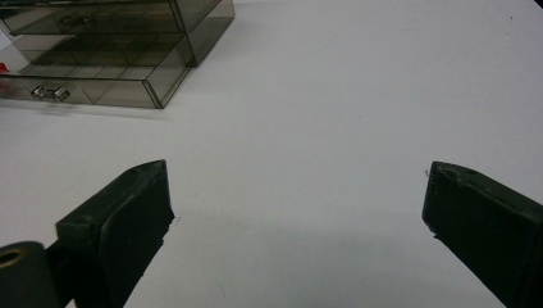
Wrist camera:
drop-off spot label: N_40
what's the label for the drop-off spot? the drop-off spot is labelled N_40.
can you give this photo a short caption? an open gripper waits over a white surface near a smoky see-through drawer unit.
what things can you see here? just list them translucent drawers, black gripper fingers, white surface
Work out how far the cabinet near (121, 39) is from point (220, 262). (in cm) About 27.9 centimetres.
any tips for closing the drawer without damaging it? push gently and evenly on its front so the clear plastic doesn't crack or jam.
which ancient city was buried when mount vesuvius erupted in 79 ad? pompeii was buried by that eruption, along with nearby herculaneum.
